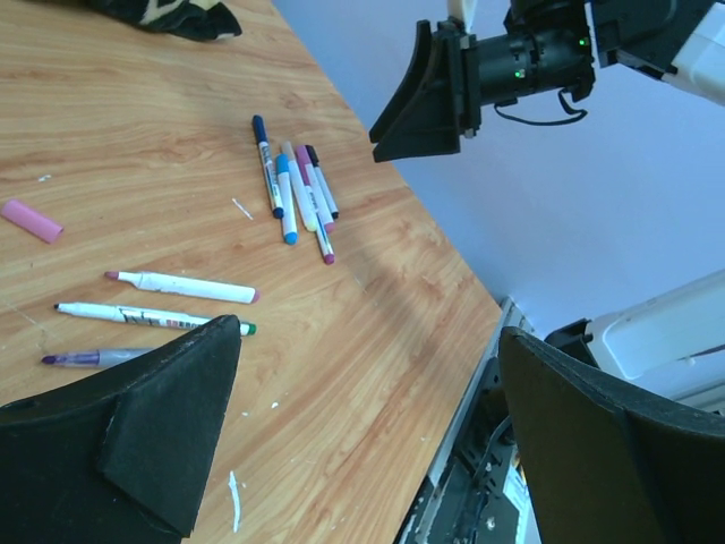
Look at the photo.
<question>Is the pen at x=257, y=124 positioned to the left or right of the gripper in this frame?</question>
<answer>left</answer>
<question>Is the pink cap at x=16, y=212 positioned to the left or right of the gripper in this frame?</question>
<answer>left</answer>
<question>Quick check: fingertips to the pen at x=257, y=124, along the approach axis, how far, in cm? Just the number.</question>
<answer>36.1</answer>
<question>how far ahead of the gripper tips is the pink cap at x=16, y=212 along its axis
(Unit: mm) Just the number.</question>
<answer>108</answer>
